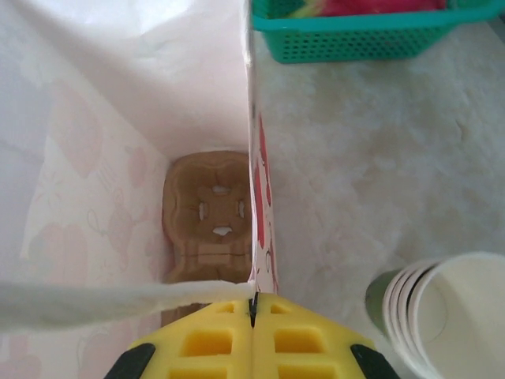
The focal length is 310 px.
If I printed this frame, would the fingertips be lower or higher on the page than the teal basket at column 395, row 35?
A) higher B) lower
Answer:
B)
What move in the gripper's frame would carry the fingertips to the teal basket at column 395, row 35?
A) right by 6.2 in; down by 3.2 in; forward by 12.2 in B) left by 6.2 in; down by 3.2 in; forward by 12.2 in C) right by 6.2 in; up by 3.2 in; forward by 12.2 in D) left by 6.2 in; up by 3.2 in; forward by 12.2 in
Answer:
C)
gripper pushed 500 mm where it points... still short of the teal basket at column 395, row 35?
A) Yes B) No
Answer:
B)
